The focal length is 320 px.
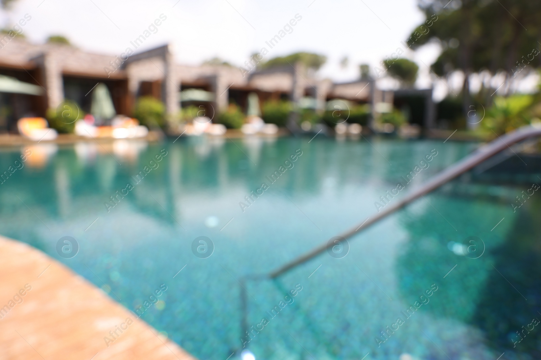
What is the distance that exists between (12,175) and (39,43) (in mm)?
13379

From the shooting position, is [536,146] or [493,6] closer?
[536,146]

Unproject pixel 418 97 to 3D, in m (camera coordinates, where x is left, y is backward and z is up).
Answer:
(-13.57, -29.67, 7.60)

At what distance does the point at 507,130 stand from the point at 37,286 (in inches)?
442

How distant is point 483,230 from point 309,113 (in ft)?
59.9

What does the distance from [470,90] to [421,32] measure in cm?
659

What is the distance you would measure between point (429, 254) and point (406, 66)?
51.1 meters

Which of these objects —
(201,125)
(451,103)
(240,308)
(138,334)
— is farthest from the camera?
(451,103)

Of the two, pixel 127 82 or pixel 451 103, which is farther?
pixel 451 103

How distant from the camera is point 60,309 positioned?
7.12 feet

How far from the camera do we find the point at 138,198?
666 cm

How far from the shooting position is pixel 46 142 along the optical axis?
13375 millimetres

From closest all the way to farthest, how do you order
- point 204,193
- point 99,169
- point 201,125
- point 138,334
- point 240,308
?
point 138,334, point 240,308, point 204,193, point 99,169, point 201,125

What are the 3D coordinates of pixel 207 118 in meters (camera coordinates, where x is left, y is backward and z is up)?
(4.33, -22.31, 4.27)

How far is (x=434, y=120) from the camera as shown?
96.7ft

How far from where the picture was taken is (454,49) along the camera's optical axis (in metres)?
29.3

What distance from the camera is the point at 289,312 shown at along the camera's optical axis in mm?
3111

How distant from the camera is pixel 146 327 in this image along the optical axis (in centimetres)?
208

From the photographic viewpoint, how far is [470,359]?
2545 millimetres

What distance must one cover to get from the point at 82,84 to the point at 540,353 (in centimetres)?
2280

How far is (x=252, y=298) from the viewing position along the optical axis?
131 inches

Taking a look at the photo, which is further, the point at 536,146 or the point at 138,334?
the point at 536,146

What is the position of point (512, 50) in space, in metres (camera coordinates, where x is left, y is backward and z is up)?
(-18.34, -24.53, 9.87)
